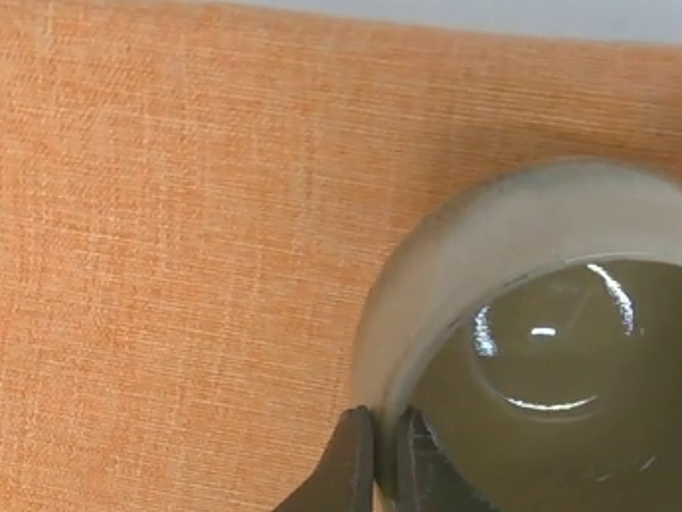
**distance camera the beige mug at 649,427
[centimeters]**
Roughly 18.0 cm.

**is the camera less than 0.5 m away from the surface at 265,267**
yes

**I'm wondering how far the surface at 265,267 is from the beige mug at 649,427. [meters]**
About 0.128 m apart.

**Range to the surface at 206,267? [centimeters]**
Somewhere near 25.6 cm.

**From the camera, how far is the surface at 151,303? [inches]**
The camera is 10.3 in from the surface at 151,303.

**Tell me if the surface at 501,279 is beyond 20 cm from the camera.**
no

